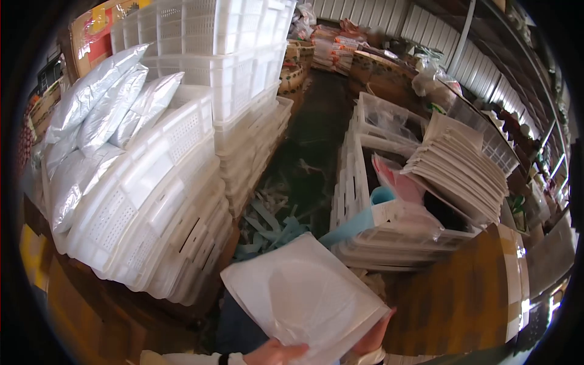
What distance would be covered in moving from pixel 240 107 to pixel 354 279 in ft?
1.667

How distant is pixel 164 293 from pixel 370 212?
1.812ft

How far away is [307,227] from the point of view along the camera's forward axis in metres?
0.958

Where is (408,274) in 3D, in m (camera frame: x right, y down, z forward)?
(0.429, 0.348, 0.582)

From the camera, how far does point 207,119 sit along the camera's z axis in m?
0.351

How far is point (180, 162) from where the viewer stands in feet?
1.021

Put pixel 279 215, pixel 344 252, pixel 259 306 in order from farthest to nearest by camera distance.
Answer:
pixel 279 215, pixel 344 252, pixel 259 306

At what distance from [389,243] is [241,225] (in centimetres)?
71.0

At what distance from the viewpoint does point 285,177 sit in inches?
47.72

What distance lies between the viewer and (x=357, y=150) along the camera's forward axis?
0.614m

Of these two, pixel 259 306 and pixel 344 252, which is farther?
pixel 344 252

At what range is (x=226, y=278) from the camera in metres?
0.358

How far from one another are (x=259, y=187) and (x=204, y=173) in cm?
71.1

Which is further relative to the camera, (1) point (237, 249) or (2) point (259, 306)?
(1) point (237, 249)

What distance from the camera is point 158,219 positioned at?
10.94 inches

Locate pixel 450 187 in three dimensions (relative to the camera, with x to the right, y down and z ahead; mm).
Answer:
(390, 3, 364)

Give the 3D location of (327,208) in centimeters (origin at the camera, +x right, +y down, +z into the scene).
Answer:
(16.3, 12.8, 107.4)

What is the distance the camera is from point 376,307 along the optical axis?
26.6 cm

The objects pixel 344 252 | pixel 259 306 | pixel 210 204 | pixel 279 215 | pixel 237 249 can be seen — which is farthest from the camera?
pixel 279 215

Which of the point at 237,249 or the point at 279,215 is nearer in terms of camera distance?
the point at 237,249

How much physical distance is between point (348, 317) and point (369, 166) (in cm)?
47.4

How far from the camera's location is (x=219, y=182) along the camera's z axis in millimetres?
523

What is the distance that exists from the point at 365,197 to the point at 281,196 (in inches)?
26.84
